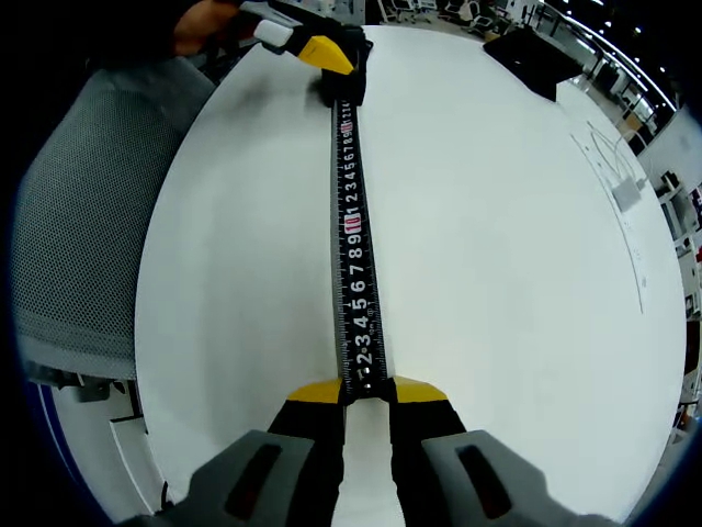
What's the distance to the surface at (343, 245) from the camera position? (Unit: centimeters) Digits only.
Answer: 14
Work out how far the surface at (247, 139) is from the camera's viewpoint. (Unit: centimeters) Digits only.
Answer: 18
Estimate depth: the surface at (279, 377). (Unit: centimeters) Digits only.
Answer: 12
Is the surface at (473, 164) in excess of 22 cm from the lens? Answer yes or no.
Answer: No.
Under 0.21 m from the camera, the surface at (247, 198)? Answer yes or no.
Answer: Yes.
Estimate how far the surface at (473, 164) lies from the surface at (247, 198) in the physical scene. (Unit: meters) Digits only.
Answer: 0.19
